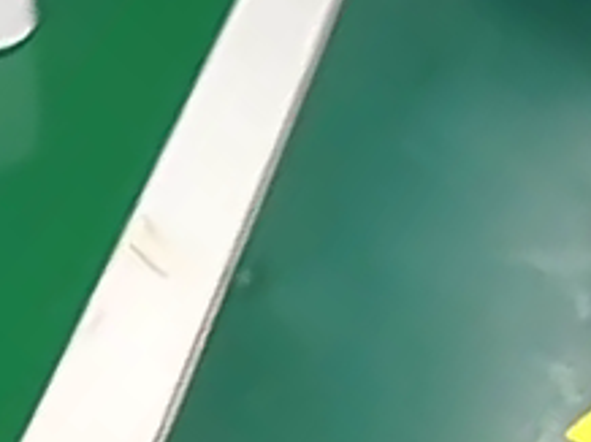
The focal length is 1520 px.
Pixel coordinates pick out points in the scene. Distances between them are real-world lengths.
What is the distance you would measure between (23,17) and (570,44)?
0.768 feet

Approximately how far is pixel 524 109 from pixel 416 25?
0.06m

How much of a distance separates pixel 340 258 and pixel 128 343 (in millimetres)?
93

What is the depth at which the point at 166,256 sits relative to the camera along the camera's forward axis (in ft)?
1.78

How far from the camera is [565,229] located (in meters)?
0.58

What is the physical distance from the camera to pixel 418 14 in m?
0.66

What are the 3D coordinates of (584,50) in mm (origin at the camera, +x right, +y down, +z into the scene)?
(123, -73, 654)

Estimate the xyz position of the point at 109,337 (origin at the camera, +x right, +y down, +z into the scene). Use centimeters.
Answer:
(-6.3, 3.9, 51.7)

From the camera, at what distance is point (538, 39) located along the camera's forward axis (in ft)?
2.15

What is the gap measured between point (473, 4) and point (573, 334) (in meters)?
0.18

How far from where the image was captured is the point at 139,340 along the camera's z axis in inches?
20.08

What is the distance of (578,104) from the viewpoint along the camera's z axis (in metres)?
0.63

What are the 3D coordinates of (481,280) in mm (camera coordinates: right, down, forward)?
(68, 21, 563)

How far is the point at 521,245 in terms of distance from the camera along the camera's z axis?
0.57 m

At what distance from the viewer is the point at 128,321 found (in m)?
0.52

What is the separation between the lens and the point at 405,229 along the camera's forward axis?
574mm
